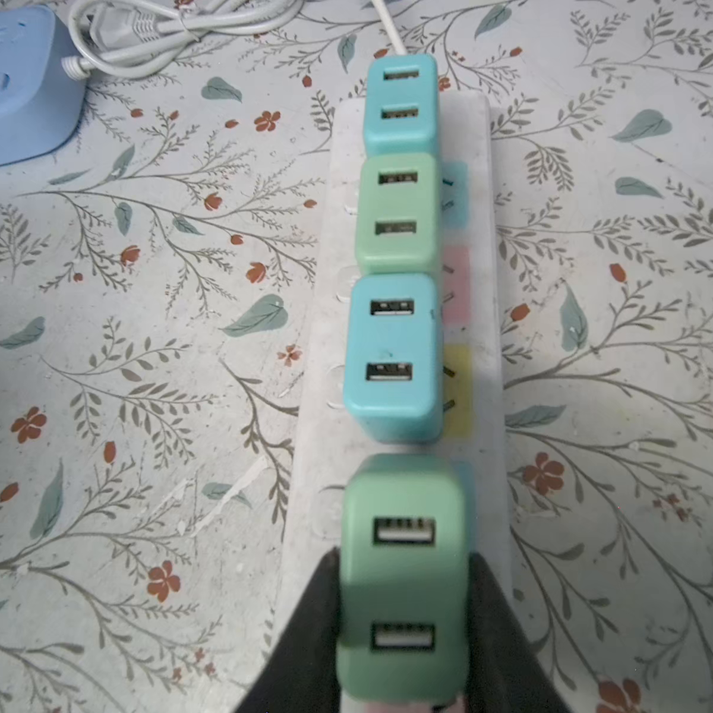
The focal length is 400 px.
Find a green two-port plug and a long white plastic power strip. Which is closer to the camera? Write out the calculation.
Green two-port plug: pixel (404, 565), depth ≈ 7.8 cm
Long white plastic power strip: pixel (333, 444), depth ≈ 14.7 cm
Comparison: 7.8 < 14.7
Closer: green two-port plug
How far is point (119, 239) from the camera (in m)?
0.230
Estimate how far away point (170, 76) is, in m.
0.271
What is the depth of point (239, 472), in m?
0.179
